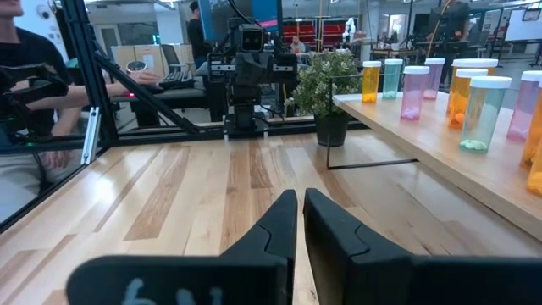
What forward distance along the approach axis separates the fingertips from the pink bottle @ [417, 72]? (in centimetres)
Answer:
Looks like 23.4 cm.
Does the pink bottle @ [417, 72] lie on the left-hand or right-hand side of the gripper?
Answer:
Right for the pink bottle @ [417, 72].
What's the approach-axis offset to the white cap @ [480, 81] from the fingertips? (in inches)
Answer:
About 5.4 in.
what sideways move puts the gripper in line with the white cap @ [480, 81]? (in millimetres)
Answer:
Maybe 162 mm to the right.
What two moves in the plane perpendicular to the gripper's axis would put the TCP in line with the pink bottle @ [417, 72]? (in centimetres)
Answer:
It's 15.5 cm to the right and 3.3 cm up.
